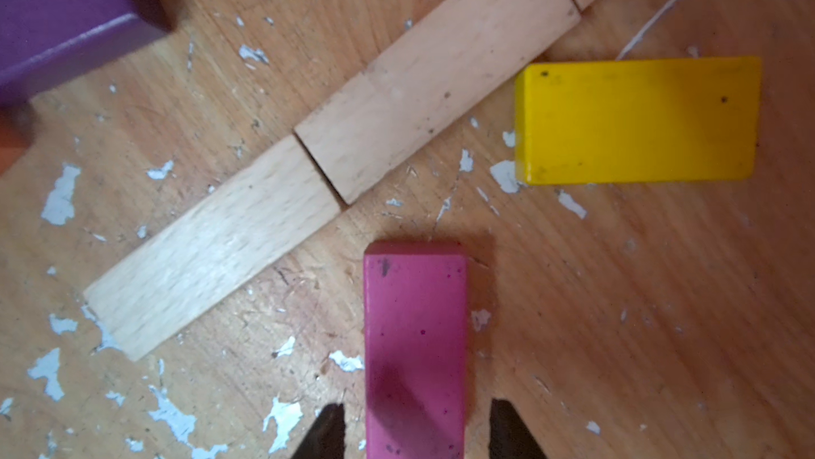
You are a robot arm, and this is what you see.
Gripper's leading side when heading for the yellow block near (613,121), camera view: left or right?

right

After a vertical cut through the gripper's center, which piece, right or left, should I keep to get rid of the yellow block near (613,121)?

left

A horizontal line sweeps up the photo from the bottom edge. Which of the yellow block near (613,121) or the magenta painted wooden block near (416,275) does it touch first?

the magenta painted wooden block

